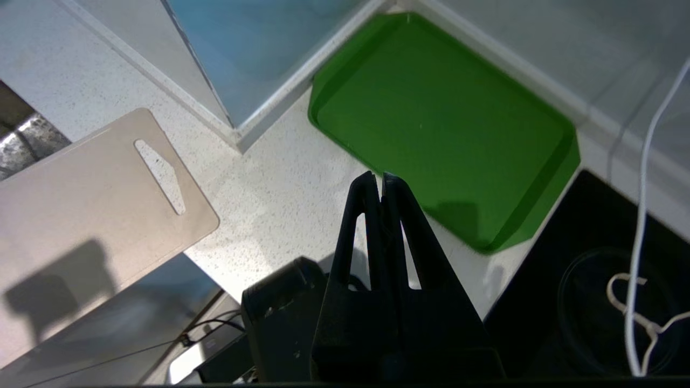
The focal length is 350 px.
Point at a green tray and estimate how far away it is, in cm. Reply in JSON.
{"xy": [415, 104], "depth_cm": 57.1}
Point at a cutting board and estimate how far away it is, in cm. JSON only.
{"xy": [94, 228], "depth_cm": 52.1}
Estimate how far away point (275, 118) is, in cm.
58.7
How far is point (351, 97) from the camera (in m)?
0.589
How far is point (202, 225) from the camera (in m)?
0.537
